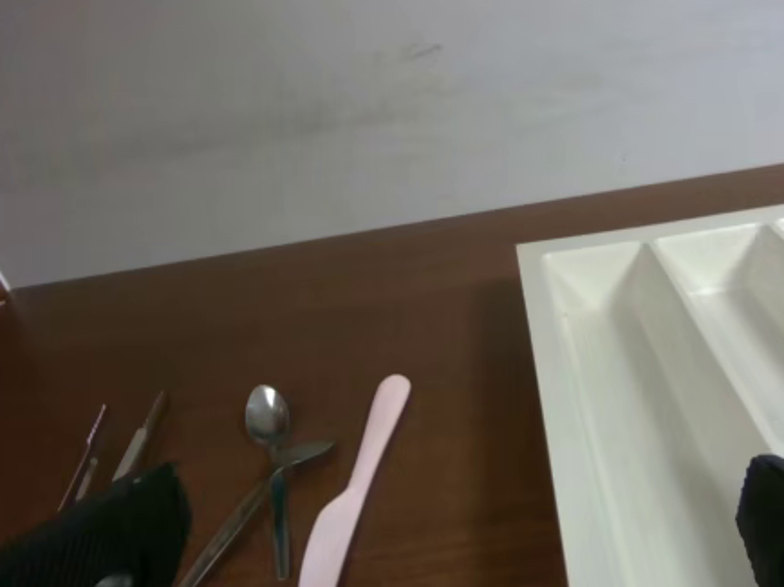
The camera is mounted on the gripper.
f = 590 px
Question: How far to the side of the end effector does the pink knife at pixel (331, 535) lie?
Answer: Left: 2.8in.

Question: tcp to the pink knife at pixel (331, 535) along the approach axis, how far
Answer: Approx. 5.6in.

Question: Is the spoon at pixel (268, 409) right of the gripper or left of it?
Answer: Left.

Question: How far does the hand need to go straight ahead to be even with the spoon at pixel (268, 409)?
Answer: Approx. 8.9in.

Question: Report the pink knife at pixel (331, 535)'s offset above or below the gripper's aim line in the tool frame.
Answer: Down: 7.0in.

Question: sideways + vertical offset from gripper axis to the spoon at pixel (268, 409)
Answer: Left: 5.0in, down: 6.4in.

